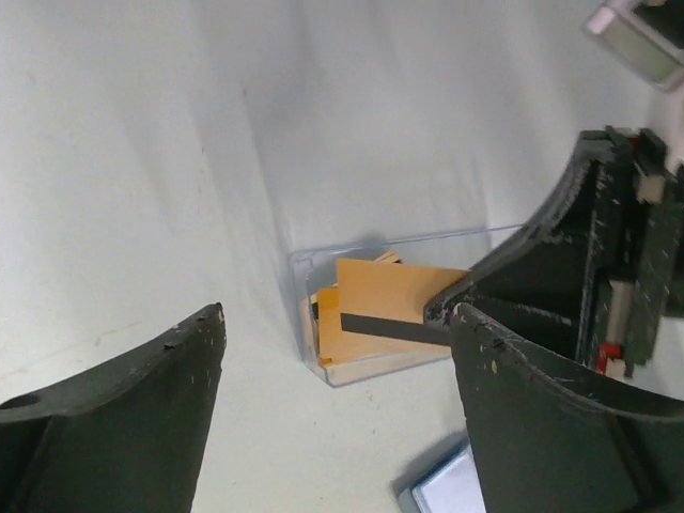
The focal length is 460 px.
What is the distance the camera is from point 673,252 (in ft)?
0.529

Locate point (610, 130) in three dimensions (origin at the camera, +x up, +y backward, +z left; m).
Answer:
(0.054, -0.198, -0.117)

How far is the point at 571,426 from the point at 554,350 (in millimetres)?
153

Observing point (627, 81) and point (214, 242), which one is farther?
point (627, 81)

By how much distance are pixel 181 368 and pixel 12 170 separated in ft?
0.907

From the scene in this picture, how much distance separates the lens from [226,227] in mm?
347

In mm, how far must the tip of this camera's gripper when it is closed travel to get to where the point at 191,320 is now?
46

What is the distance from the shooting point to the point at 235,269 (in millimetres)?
348

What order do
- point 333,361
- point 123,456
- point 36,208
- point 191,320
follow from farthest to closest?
point 333,361 > point 36,208 > point 191,320 > point 123,456

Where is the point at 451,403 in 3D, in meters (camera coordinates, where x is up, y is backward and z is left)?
(-0.130, -0.407, -0.097)

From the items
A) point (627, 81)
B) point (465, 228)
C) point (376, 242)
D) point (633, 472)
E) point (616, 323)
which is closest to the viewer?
point (633, 472)

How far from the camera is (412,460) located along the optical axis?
1.286 feet

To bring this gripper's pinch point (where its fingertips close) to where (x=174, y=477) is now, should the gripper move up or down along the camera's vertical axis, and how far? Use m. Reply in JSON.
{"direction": "down", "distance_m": 0.031}

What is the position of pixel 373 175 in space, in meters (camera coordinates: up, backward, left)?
(0.068, -0.388, -0.026)

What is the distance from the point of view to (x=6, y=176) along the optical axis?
29.9cm

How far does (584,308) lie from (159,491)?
17.0cm

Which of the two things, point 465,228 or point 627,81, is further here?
point 627,81

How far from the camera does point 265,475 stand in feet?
1.150

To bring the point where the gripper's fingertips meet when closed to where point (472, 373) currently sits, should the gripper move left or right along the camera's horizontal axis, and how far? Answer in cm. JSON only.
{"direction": "right", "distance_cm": 3.7}

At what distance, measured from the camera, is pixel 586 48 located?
1.554ft

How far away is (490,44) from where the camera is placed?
0.432 meters

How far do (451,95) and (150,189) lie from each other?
0.888 feet

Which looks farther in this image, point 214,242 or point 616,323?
point 214,242

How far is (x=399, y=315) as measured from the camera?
26.3cm

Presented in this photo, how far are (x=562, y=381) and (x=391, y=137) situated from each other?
13.19 inches

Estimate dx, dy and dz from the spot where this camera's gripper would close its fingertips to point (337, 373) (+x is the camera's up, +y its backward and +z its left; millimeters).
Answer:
(-75, -223, 2)
